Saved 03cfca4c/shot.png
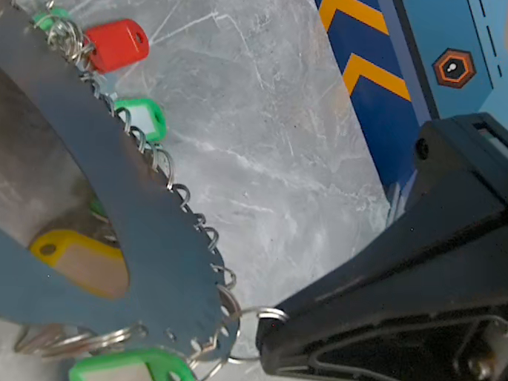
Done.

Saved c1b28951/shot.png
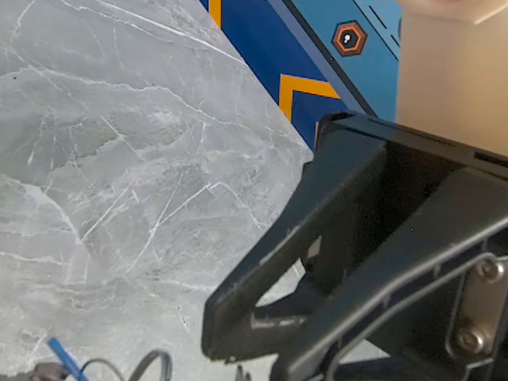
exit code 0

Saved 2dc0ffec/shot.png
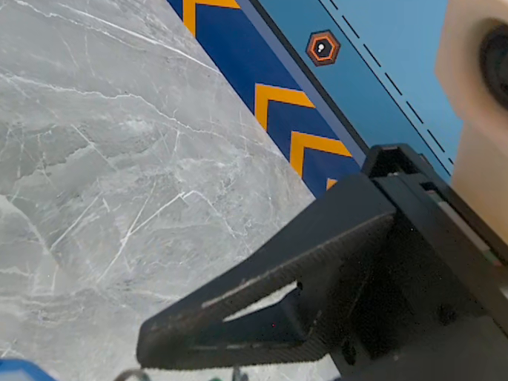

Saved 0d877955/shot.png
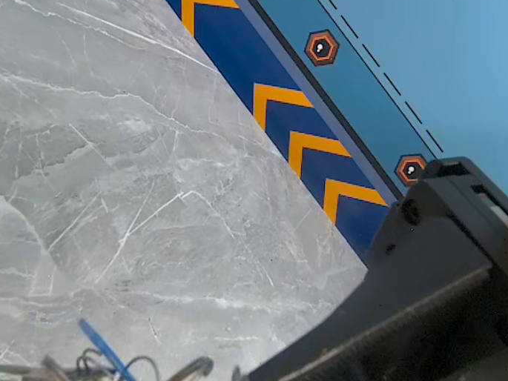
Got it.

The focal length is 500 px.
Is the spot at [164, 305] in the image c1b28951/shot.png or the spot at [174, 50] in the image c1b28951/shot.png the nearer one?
the spot at [164, 305] in the image c1b28951/shot.png
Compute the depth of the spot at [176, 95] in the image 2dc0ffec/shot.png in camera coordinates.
21.3 inches
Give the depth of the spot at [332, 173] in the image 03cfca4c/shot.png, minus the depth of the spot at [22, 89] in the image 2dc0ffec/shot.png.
3.8 inches
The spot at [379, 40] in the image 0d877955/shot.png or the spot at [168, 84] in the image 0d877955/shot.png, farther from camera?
the spot at [379, 40] in the image 0d877955/shot.png
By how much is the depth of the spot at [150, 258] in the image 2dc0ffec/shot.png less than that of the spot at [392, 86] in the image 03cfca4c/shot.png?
8.5 inches
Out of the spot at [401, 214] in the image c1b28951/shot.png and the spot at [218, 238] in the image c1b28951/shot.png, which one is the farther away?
the spot at [218, 238] in the image c1b28951/shot.png
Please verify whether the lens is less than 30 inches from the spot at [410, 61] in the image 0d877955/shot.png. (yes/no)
yes
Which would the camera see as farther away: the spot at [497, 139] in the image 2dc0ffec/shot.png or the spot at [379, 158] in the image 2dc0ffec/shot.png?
the spot at [379, 158] in the image 2dc0ffec/shot.png
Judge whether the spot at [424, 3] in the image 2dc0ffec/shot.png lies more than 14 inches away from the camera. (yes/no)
yes
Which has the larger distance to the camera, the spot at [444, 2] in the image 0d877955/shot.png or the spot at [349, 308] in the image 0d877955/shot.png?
the spot at [444, 2] in the image 0d877955/shot.png
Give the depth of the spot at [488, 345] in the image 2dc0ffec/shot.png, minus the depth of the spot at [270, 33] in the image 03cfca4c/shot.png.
-11.7 inches
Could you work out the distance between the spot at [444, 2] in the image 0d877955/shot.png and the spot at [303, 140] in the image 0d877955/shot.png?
9.6 inches
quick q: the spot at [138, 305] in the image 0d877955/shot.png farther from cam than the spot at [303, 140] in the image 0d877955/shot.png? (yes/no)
no
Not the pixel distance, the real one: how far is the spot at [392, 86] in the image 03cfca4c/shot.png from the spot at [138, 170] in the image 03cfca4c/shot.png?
19.4 inches
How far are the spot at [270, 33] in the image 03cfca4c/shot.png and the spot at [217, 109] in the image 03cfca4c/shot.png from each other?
4.9 inches
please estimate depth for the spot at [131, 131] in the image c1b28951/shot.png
16.9 inches
